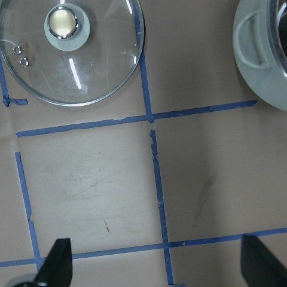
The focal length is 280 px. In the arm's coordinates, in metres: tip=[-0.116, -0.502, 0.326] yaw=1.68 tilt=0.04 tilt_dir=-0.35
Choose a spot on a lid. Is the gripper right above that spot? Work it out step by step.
Lid: at (77, 66)
Spot straight below the gripper: (142, 151)
Gap right in the image ≈ -0.108 m
Gap up in the image ≈ 0.147 m
Image right, in the arm's axes = (cos(yaw), sin(yaw)) = (cos(1.68), sin(1.68)) = (-0.109, 0.994)
Image up, in the arm's axes = (-sin(yaw), cos(yaw)) = (-0.994, -0.109)
Move = gap right × image right + gap up × image up = -0.108 × (-0.109, 0.994) + 0.147 × (-0.994, -0.109) = (-0.134, -0.123) m
Goal = tip + move = (-0.116, -0.502) + (-0.134, -0.123) = (-0.250, -0.625) m
Distance to move = √((-0.134)² + (-0.123)²) = 0.182 m
Lined up (within 0.02 m)? 0.182 ≥ 0.02, so no
